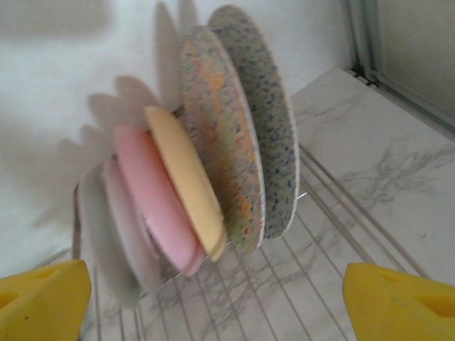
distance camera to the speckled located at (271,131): 23.3 centimeters
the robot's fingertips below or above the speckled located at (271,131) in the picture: below
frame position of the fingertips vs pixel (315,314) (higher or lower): higher
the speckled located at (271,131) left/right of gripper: right
